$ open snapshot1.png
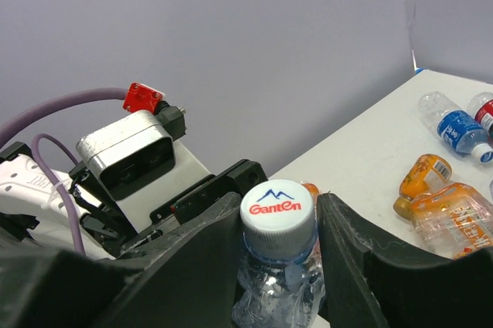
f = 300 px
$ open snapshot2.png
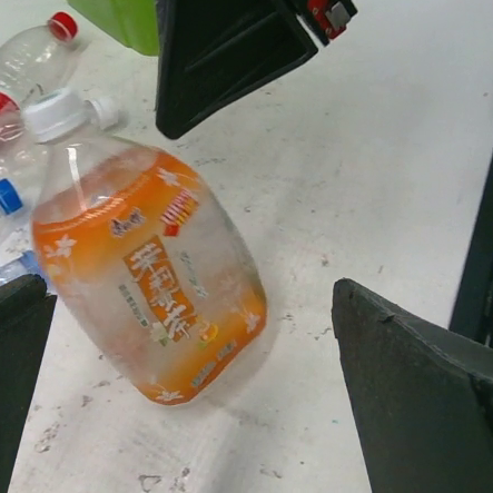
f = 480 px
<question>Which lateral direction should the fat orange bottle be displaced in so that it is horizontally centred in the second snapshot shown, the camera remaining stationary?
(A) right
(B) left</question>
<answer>(A) right</answer>
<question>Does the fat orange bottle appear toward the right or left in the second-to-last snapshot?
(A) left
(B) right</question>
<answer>(B) right</answer>
